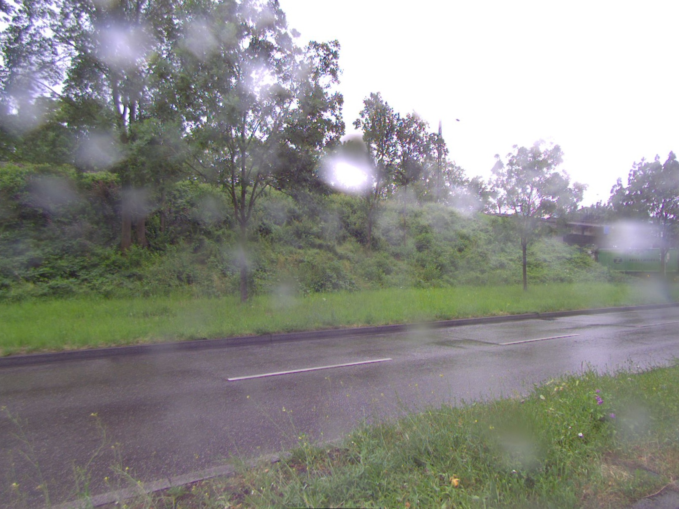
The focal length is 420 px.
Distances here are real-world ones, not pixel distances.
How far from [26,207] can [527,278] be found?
2586 cm

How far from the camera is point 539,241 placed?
33.8 metres

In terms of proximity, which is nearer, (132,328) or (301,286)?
(132,328)

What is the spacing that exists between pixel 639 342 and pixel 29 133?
19.1 metres

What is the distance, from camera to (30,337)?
25.2 feet

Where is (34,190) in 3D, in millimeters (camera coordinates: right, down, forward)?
(-13305, -2690, 18052)

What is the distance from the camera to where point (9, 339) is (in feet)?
25.0

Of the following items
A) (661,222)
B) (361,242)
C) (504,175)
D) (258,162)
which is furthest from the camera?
(661,222)

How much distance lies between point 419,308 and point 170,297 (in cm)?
804

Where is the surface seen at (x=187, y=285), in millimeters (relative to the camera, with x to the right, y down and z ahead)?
(-5614, 1086, 15341)

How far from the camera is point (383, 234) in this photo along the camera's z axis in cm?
2657

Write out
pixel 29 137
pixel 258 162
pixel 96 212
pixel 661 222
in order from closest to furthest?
pixel 258 162
pixel 29 137
pixel 96 212
pixel 661 222

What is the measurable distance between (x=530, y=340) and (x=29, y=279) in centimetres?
1545

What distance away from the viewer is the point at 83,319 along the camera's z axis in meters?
9.62

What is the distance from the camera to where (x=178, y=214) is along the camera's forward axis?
2104cm

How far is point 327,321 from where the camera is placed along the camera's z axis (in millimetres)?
10888

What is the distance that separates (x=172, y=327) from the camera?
902cm

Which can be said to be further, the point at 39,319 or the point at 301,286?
the point at 301,286

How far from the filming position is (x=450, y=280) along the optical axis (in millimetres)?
21751

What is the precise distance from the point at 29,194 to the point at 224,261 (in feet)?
27.8

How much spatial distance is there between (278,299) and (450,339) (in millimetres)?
5875

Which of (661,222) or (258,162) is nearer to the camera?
(258,162)

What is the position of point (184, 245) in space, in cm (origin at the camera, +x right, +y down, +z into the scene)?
(-684, -39, 1838)
